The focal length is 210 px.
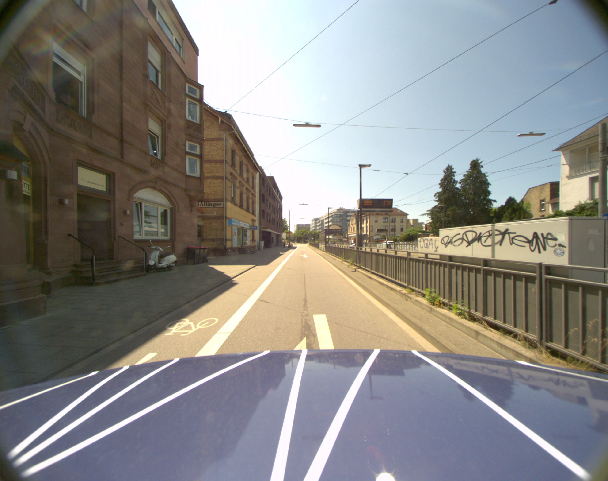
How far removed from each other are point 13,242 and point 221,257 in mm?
16643

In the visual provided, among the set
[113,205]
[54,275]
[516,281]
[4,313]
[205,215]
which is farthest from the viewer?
[205,215]

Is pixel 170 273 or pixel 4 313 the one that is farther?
pixel 170 273

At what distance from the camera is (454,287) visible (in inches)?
137

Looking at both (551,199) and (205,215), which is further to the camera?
(551,199)

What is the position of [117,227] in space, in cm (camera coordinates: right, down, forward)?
(-726, -60, 825)

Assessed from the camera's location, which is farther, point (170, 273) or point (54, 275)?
point (170, 273)

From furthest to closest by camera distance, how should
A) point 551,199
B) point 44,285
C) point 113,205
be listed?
point 551,199, point 113,205, point 44,285

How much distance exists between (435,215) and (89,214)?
48.1 m

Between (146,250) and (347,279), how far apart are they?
9269 millimetres

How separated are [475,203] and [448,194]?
4957mm

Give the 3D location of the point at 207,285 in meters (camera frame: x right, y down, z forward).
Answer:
(-3.58, 1.57, 7.85)

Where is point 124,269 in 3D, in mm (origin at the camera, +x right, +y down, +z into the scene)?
(-6831, 987, 8088)

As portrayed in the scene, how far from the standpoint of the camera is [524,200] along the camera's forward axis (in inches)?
1790

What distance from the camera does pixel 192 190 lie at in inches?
519

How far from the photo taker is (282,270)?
39.4 ft

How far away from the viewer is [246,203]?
2750 centimetres

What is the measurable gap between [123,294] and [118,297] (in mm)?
251

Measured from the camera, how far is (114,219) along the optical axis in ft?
26.6

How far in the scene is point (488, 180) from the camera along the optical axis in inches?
1526

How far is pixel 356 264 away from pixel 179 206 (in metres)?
10.4

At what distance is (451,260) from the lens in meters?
3.63

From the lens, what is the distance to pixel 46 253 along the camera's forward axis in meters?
5.92
